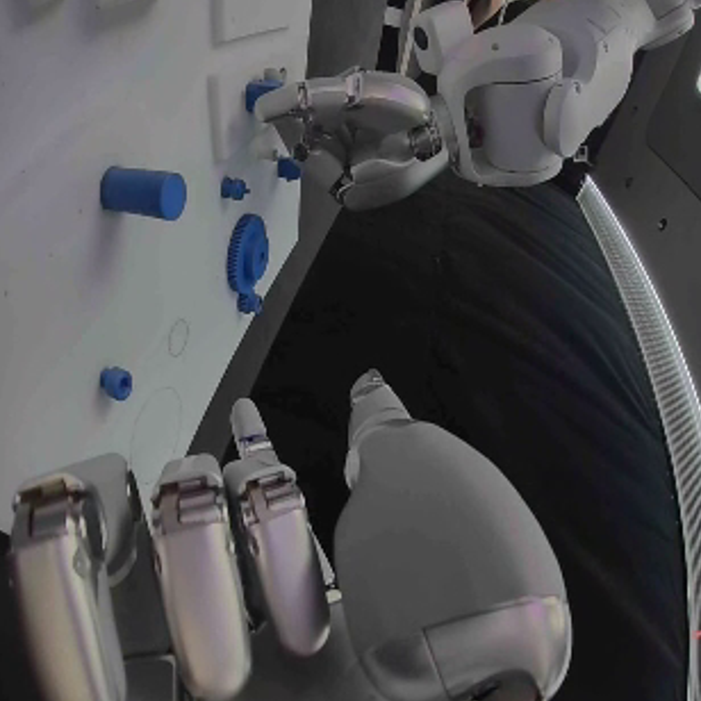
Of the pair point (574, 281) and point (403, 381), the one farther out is point (574, 281).
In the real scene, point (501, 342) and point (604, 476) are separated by 545 millimetres, point to point.
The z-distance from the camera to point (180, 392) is 223 millimetres.
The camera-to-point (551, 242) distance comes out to 1658 millimetres.
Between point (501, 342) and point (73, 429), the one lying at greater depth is point (501, 342).
